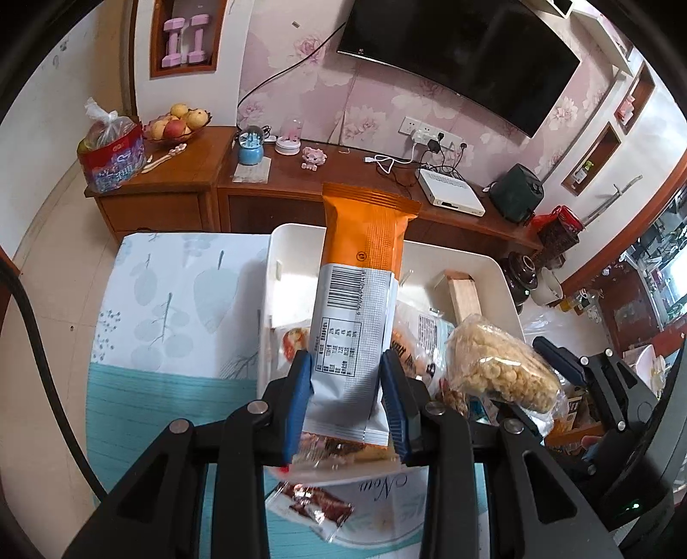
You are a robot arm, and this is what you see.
- Find a white bin. Give the pixel, then the depth in centimeters.
- (296,241), 28.8 cm
- What distance is the wooden cabinet at (301,189) from the camera at?
- 88.3 cm
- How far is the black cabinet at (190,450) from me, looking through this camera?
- no black cabinet in this image
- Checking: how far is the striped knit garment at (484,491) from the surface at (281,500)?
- not found
